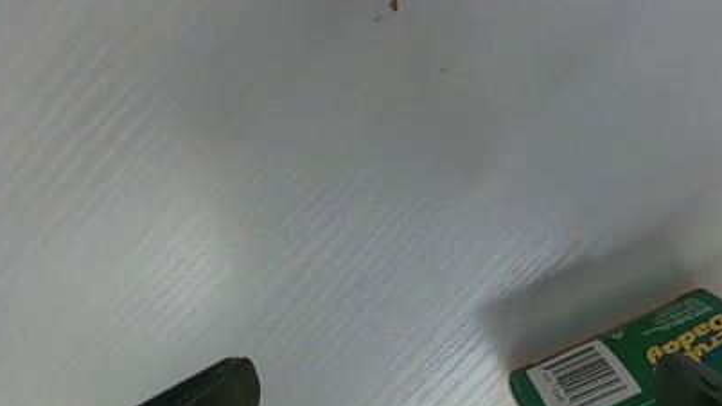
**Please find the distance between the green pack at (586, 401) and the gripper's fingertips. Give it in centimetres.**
6.0 centimetres

